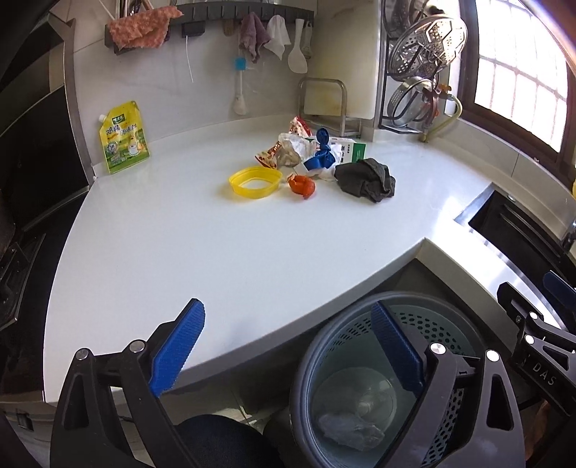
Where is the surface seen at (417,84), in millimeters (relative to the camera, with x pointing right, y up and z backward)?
(334, 403, -389)

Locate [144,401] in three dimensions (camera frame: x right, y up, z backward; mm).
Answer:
(-42, -47, -41)

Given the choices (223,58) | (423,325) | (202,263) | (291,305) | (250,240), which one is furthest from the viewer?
(223,58)

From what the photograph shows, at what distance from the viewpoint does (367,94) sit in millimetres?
424

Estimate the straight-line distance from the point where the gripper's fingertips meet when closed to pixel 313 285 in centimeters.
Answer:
6.9

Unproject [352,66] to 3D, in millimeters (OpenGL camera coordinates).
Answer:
(165, 450, -418)

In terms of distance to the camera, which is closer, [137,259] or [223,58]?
[137,259]

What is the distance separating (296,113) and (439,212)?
58.5 centimetres

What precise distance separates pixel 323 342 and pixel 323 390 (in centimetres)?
25.8

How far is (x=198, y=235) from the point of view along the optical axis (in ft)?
0.808

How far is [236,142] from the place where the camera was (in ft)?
1.708

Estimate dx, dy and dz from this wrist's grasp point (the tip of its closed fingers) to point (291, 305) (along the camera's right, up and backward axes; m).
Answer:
(0.003, -0.020, -0.049)

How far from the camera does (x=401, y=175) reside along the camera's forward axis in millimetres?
385

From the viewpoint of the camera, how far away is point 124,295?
6.93 inches

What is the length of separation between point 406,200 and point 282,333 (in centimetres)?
28.0

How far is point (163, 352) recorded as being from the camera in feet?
0.216

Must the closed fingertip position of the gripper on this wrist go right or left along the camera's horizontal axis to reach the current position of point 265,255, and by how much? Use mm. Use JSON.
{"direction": "left", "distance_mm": 23}

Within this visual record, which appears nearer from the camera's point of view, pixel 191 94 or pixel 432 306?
pixel 432 306

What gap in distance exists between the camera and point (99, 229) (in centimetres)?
25.8

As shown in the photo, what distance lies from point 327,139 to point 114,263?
35.9 centimetres

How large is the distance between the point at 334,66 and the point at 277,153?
38.3 centimetres

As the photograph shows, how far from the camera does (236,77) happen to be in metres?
0.500

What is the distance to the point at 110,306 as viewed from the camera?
163 millimetres

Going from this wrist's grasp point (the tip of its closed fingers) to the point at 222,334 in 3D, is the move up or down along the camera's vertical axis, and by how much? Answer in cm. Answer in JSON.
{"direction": "down", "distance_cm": 3.9}

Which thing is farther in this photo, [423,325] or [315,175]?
[315,175]

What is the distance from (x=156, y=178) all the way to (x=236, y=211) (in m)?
0.239

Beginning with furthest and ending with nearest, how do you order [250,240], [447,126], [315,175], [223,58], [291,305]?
[447,126] > [223,58] > [315,175] > [250,240] > [291,305]
